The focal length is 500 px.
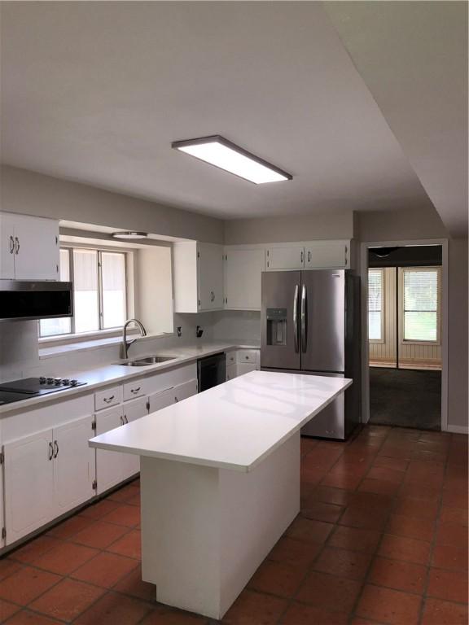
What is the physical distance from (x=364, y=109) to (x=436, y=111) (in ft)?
2.89

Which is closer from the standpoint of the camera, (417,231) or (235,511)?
(235,511)

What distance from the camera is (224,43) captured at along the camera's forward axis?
1654mm

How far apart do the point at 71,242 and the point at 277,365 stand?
7.84 ft

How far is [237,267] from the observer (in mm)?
5957

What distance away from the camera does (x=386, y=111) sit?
1479mm

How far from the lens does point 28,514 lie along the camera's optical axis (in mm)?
3027

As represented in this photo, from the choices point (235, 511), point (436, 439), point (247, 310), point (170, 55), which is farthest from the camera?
point (247, 310)

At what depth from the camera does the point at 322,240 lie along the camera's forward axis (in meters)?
5.41

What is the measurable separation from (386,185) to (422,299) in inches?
221

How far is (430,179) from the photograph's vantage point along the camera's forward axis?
2428 millimetres

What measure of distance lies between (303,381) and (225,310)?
2889 mm

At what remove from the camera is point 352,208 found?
5.11m

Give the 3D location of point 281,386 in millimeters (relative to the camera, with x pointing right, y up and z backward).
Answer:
(318, -505, -3391)

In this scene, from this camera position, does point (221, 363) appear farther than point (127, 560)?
Yes

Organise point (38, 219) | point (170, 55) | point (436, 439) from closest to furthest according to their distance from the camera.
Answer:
1. point (170, 55)
2. point (38, 219)
3. point (436, 439)

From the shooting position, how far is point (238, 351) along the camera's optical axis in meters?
5.73

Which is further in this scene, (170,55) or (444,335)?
(444,335)

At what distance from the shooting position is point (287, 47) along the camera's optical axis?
5.55ft

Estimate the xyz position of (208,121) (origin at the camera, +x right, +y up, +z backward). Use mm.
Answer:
(-127, 918, -2404)

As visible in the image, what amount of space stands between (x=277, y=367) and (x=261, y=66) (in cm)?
377

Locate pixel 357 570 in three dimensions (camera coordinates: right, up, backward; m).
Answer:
(0.68, -1.42, -2.76)

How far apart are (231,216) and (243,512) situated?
3.74 meters
